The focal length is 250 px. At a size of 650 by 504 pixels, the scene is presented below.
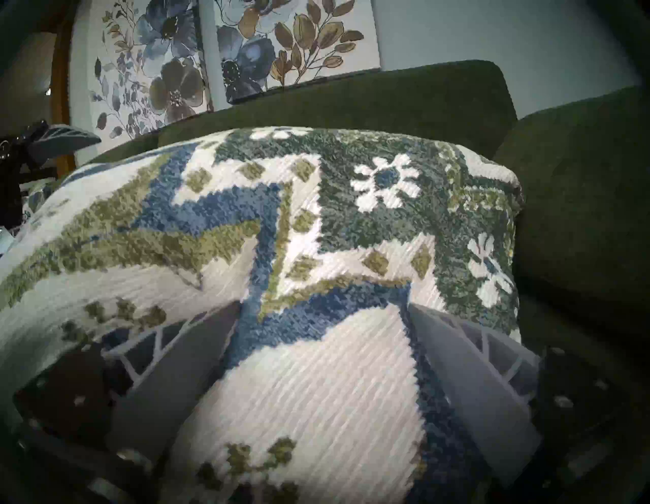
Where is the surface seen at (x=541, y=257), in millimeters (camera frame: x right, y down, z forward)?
(213, 7, 208)

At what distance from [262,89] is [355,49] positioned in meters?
0.376

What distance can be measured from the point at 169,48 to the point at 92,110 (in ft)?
2.123

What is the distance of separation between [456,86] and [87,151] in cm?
182.3

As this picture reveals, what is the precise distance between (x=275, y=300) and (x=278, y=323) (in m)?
0.010

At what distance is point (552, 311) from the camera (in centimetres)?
20.8

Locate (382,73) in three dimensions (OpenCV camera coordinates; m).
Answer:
(0.147, -0.421, 0.544)

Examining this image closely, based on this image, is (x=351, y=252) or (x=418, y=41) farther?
(x=418, y=41)

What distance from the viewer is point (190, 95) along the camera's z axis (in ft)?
3.159

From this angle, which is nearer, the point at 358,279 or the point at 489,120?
the point at 358,279

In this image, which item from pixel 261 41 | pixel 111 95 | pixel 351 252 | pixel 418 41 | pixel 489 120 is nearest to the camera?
pixel 351 252

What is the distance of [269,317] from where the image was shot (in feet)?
0.307

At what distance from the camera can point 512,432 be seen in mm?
46

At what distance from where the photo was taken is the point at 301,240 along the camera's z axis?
107 millimetres

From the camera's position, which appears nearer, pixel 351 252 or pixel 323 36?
pixel 351 252

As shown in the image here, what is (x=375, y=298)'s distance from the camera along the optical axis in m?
0.098

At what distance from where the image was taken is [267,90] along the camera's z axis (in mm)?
898

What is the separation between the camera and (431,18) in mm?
704

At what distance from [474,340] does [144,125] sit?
1466 mm

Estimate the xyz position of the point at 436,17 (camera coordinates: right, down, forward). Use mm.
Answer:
(410, -821, 698)

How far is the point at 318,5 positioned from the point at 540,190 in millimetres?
1007

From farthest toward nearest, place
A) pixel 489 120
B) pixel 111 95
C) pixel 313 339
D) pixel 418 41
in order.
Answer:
pixel 111 95, pixel 418 41, pixel 489 120, pixel 313 339

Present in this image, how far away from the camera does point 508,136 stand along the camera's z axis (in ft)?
1.171
